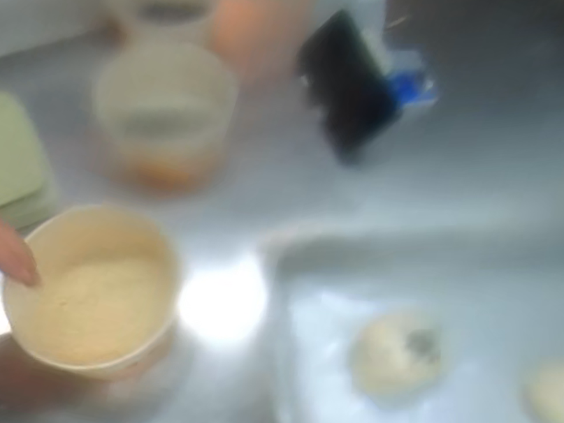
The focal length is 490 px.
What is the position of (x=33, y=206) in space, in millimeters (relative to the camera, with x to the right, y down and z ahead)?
(-224, -4, 428)

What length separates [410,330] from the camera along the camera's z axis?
1.221ft

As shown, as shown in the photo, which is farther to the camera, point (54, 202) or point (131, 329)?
point (54, 202)

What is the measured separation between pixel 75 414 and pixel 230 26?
0.539 meters

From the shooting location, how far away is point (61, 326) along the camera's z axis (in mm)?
381

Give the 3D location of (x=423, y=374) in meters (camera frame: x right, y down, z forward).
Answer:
(0.104, 0.121, 0.367)

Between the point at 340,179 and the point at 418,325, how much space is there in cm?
22.5

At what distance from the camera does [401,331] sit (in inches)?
14.74

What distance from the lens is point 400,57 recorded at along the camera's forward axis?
1.800ft

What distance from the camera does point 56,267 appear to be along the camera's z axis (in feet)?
1.293

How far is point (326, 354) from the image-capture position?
0.387 metres

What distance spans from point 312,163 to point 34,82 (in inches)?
13.21

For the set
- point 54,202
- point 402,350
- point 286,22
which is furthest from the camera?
point 286,22

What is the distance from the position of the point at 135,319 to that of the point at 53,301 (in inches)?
2.68

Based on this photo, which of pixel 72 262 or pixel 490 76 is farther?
pixel 490 76

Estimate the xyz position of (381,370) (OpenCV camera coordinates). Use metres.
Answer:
(0.076, 0.121, 0.375)

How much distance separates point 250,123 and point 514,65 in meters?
0.409

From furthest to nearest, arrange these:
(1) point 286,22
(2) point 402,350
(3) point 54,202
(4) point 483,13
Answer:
(4) point 483,13
(1) point 286,22
(3) point 54,202
(2) point 402,350

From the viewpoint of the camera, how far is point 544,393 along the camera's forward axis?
393 millimetres

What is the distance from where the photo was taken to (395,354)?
0.372 m

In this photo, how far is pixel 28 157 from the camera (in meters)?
0.504

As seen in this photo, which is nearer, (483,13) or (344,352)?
(344,352)

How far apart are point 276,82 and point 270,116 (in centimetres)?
7.3
